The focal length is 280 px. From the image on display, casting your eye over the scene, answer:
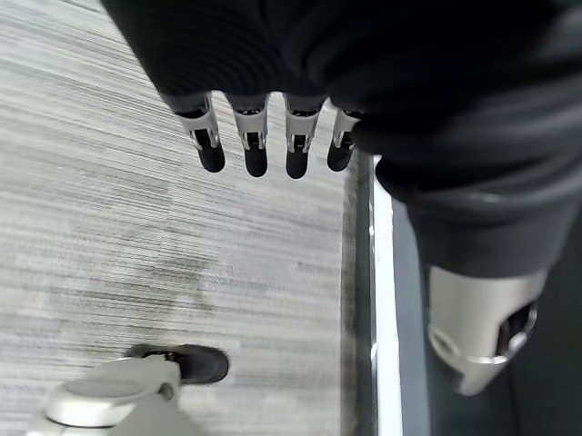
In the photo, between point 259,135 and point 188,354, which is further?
point 188,354

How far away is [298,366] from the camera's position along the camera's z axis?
0.625 m

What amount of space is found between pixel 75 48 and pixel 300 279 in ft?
2.448

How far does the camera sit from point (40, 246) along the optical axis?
527mm

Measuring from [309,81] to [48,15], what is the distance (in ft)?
3.070

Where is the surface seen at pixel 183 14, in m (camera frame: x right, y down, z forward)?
(-0.026, -0.051, 0.066)

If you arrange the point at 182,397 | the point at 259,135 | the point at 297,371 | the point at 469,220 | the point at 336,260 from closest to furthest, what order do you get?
1. the point at 469,220
2. the point at 259,135
3. the point at 182,397
4. the point at 297,371
5. the point at 336,260

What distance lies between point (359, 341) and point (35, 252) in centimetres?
66.6

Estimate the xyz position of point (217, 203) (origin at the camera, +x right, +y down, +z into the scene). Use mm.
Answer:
(-185, -71, 664)

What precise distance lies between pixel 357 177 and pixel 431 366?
50.3cm

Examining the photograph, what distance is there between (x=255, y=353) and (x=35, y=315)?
1.313ft

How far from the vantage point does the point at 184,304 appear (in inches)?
22.93

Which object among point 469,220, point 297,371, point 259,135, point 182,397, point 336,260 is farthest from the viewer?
point 336,260

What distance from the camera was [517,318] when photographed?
0.193 feet

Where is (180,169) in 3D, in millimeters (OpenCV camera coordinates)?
(-268, -149, 657)

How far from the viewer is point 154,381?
0.998 feet

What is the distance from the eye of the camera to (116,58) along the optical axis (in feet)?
2.223

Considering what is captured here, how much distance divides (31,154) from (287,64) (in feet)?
2.369

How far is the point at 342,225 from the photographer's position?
76.4 centimetres

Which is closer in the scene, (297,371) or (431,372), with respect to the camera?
(431,372)

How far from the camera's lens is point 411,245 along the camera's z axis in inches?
24.73

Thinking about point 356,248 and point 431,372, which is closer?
point 431,372

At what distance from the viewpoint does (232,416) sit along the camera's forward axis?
1.826 ft
